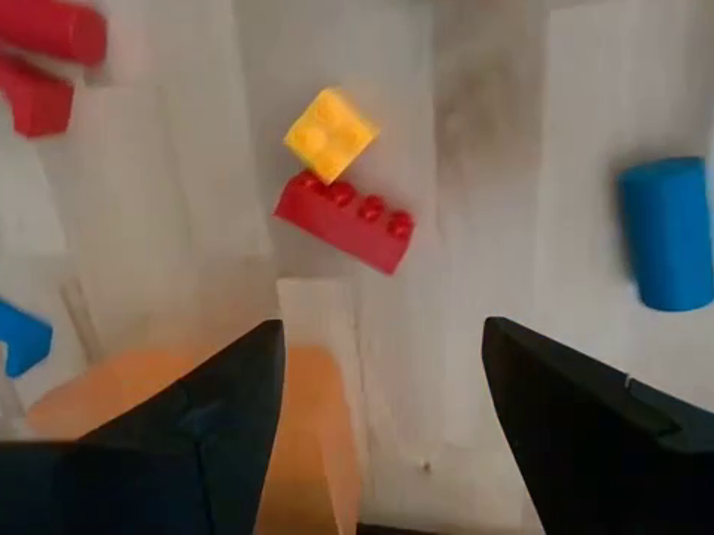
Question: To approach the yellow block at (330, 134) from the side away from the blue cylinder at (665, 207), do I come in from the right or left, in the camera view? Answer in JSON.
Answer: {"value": "left"}

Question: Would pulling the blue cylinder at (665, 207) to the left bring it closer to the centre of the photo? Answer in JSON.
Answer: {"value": "yes"}

